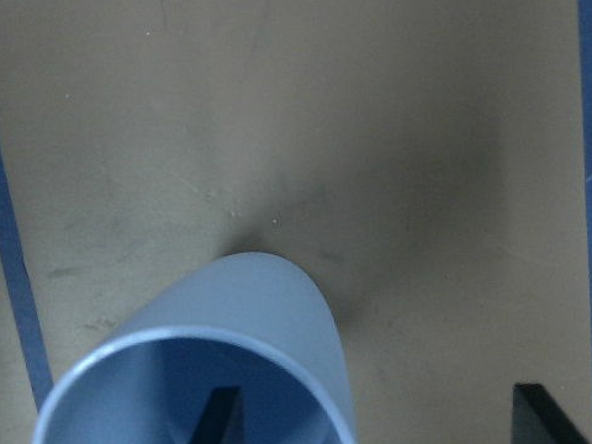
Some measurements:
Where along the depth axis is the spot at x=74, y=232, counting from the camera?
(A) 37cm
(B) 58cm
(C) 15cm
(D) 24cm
(D)
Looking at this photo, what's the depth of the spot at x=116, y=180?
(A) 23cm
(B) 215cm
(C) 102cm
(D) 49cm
(A)
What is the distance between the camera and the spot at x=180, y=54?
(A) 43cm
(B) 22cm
(B)
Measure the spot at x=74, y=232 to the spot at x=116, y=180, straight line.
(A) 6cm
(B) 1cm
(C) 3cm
(C)
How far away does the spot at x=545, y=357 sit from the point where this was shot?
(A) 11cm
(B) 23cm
(B)
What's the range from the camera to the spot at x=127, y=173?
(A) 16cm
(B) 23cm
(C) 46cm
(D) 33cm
(B)
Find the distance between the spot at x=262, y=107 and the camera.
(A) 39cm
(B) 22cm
(B)
